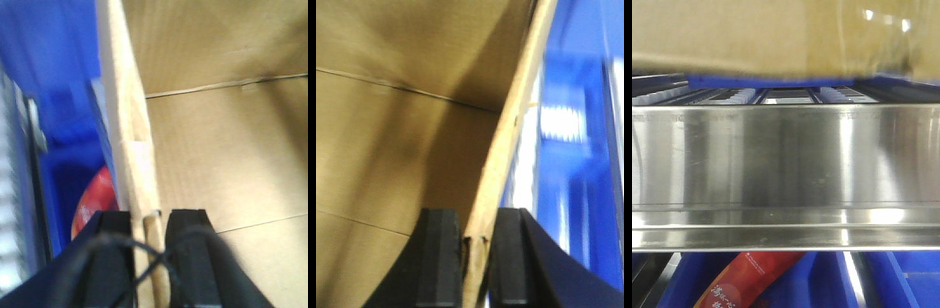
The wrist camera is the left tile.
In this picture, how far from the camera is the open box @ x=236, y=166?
12.6 in.
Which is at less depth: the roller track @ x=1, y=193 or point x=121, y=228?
Point x=121, y=228.
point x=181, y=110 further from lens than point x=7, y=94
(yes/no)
No.
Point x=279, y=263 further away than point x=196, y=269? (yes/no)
Yes.
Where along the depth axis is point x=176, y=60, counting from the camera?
11.2 in.
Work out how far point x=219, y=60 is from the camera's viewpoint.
11.9 in.
